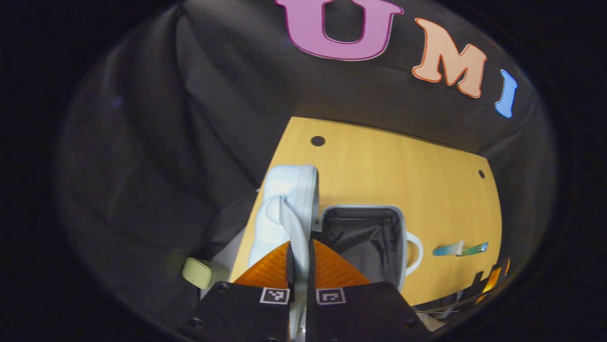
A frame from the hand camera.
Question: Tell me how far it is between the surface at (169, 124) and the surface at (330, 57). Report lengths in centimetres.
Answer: 60.1 cm or so.

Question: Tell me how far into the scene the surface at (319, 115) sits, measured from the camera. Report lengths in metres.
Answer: Roughly 0.653 m.

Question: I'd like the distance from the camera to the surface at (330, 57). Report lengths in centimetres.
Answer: 38.8 cm or so.

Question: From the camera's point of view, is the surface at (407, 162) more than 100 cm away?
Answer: No

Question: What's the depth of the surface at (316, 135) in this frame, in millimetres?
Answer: 627 mm.

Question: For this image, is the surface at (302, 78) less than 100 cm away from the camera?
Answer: Yes

